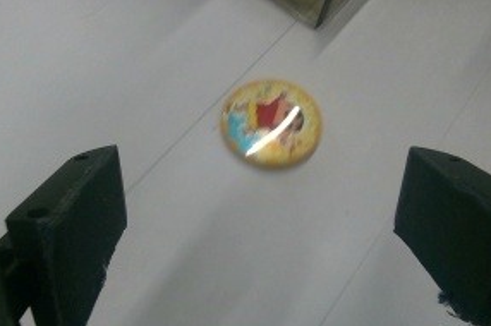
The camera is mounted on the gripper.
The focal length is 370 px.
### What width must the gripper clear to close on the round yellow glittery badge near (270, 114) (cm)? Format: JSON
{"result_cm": 4.3}

